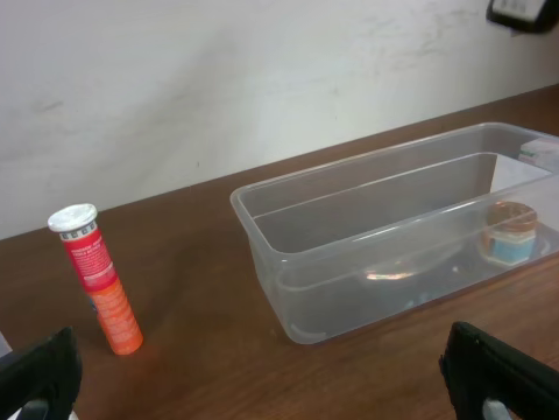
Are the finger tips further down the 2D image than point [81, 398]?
no
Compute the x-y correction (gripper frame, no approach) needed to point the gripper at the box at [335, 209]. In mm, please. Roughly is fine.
75 to the right; 103 down
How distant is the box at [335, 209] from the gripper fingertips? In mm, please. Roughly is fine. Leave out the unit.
319
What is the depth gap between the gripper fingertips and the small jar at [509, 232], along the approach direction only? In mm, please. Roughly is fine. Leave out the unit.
220
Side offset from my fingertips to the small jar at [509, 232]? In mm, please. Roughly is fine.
217 to the right
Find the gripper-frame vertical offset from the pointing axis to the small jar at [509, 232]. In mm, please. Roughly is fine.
91 down
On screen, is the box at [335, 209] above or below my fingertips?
above
